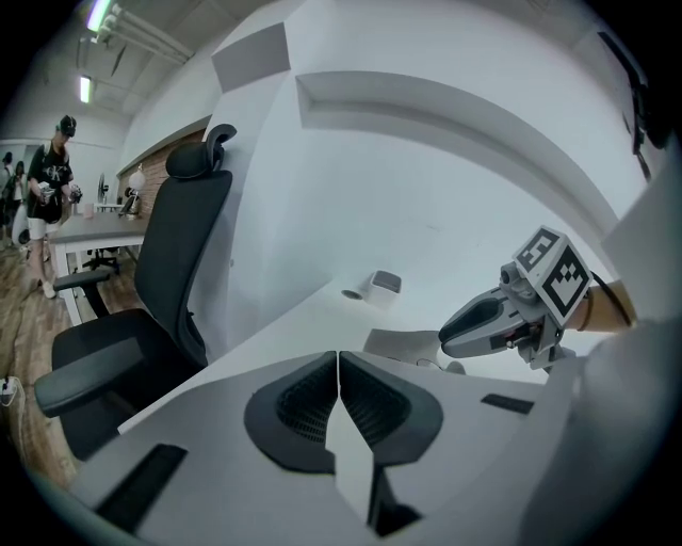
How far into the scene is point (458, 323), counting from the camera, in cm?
18.7
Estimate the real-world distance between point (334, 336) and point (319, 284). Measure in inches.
14.2
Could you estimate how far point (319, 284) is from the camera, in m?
0.615
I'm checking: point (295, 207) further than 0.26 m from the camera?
yes
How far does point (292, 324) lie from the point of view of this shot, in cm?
26.6
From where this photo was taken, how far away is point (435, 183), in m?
0.450
